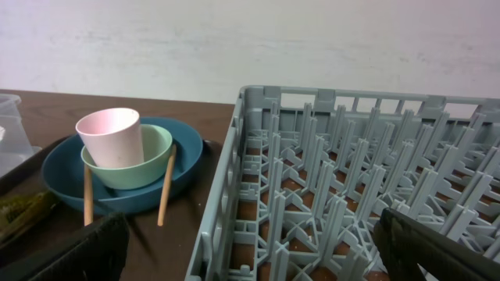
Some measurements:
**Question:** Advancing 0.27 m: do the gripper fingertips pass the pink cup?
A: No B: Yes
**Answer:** B

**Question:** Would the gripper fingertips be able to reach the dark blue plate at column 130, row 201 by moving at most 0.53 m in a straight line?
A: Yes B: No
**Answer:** A

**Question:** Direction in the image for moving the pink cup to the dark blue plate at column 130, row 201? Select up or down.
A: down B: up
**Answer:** A

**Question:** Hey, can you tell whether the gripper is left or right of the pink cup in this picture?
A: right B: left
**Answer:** A

